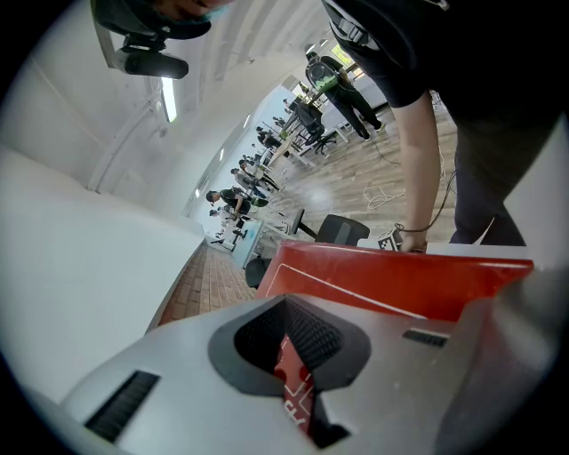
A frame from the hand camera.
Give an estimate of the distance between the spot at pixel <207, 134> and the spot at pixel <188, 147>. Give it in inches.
roughly 22.3 in
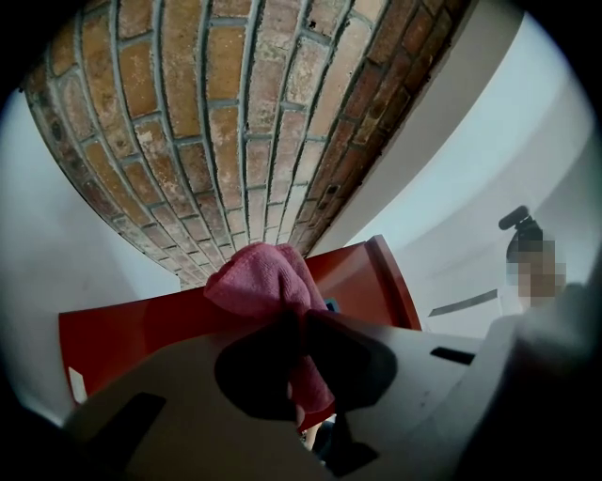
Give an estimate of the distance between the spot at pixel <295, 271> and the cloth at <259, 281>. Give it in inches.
roughly 1.2 in
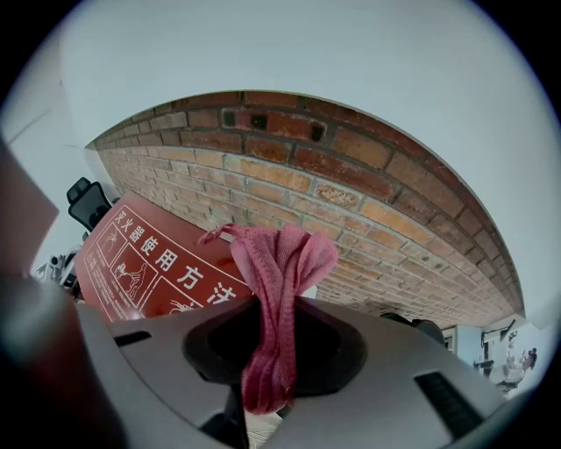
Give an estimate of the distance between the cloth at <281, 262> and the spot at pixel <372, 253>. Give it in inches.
roughly 15.8 in
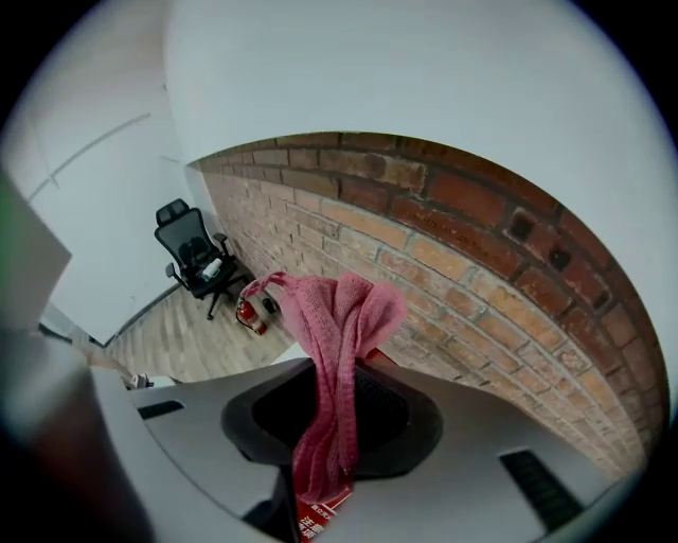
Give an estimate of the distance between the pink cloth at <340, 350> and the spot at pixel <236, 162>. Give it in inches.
roughly 36.3 in
